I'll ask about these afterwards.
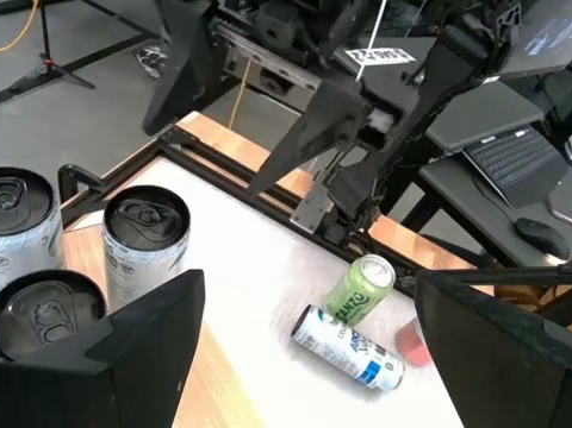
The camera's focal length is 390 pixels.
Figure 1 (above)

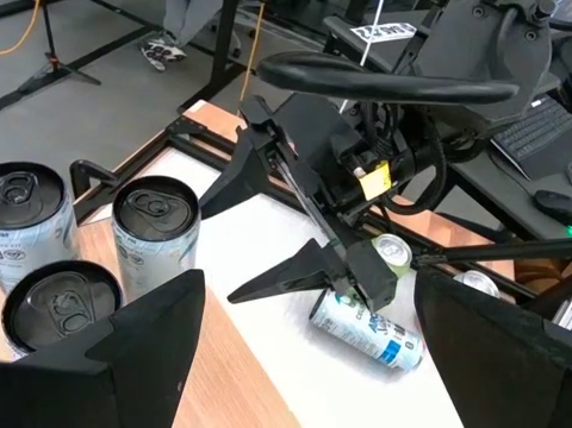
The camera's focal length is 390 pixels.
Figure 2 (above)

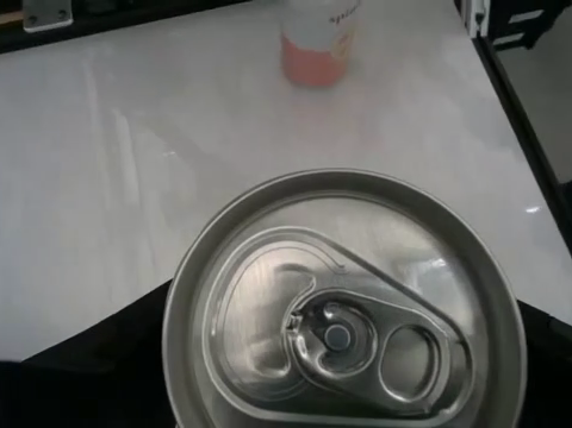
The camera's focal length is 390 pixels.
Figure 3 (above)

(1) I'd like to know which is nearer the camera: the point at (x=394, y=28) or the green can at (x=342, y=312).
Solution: the green can at (x=342, y=312)
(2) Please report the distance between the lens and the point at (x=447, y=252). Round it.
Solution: approximately 9 cm
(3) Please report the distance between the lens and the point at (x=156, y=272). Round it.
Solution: approximately 34 cm
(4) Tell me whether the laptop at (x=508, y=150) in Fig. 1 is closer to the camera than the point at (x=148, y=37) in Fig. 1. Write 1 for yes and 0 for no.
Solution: 1
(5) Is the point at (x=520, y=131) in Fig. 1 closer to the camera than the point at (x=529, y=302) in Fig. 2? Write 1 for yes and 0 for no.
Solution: 0
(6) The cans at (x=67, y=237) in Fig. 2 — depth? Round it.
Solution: approximately 24 cm
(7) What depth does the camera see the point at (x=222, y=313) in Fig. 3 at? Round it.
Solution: approximately 8 cm
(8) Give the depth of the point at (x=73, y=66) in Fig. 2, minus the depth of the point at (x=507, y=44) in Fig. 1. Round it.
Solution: 177 cm
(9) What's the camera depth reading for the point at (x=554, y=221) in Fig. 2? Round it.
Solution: approximately 81 cm
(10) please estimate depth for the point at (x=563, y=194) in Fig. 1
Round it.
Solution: approximately 101 cm
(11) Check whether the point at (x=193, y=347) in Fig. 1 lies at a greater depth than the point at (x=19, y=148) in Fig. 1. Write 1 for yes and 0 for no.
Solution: 0
